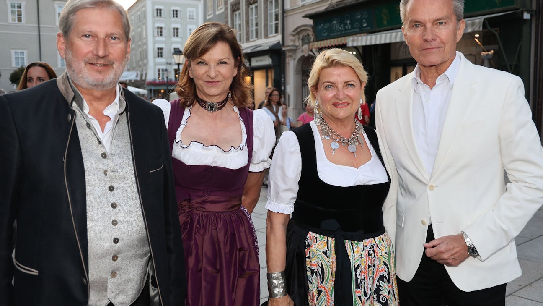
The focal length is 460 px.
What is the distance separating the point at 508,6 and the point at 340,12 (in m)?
5.45

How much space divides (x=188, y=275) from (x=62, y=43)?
1.27 metres

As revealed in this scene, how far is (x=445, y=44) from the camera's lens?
2202mm

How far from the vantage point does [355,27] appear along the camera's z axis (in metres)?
13.8

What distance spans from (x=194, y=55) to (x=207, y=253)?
1088mm

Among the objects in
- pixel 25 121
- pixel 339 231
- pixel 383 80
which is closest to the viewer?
pixel 25 121

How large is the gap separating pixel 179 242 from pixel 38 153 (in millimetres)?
713

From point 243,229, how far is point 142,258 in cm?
72

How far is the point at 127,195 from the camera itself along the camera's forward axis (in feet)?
5.82

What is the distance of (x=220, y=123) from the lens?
2678 millimetres

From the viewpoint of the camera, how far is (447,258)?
207 cm

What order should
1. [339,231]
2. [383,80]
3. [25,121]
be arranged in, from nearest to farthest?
[25,121] < [339,231] < [383,80]

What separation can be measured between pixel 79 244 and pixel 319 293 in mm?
1216

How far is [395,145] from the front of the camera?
2.34 m

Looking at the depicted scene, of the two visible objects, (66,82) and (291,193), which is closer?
(66,82)

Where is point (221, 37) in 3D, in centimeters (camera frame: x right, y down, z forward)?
(-28, -65, 257)

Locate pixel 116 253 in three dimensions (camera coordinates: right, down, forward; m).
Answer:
(-0.60, 0.39, 1.75)

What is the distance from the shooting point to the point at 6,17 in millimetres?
35902

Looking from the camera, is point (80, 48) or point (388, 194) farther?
point (388, 194)

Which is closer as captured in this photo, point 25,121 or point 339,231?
point 25,121

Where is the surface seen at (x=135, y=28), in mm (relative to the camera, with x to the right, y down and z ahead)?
(-19237, -17534, 63908)

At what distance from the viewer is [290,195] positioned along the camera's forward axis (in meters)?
2.34

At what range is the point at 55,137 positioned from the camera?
63.6 inches
